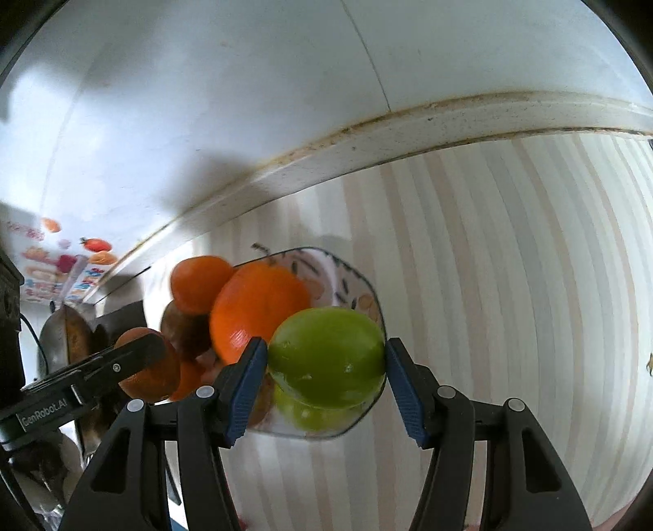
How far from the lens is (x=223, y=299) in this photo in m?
0.167

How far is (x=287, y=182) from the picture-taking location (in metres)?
0.238

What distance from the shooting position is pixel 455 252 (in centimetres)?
18.1

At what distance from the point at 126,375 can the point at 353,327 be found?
0.138 meters

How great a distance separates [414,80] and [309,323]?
18.8cm

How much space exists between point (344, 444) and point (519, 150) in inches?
12.49

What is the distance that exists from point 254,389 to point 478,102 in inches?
10.17

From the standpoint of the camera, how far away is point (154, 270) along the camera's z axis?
363 millimetres

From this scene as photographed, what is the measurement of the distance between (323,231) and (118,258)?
1.301 ft

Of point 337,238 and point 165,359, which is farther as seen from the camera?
point 337,238

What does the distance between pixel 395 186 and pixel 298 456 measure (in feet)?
0.897

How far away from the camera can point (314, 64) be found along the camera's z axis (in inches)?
4.90

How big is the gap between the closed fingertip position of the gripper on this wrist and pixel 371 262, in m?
0.101

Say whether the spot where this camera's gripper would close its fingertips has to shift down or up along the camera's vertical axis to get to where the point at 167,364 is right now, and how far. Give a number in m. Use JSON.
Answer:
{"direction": "down", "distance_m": 0.024}

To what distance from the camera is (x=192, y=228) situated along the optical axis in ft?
0.962

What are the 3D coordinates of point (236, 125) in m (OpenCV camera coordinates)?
(-0.072, -0.124, 0.169)

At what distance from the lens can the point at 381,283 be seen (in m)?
0.203

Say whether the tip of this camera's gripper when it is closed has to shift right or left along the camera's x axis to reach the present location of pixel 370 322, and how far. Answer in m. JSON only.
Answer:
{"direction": "right", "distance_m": 0.020}

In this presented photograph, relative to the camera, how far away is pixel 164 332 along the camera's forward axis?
22.2cm

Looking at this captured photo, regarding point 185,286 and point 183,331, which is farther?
point 183,331

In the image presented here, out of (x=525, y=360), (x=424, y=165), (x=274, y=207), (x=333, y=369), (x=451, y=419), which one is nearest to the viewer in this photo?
(x=451, y=419)

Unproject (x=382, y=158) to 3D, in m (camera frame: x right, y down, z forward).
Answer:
(0.054, -0.113, 0.216)

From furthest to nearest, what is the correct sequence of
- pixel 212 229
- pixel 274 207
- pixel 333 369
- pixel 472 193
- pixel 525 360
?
1. pixel 212 229
2. pixel 274 207
3. pixel 472 193
4. pixel 525 360
5. pixel 333 369

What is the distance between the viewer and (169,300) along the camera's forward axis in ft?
1.065

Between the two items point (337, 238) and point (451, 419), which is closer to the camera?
point (451, 419)

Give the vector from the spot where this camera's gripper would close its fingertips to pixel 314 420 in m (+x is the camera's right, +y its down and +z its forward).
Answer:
(-0.009, 0.060, 0.022)

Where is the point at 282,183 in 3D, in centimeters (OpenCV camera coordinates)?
(-4.3, -9.5, 24.1)
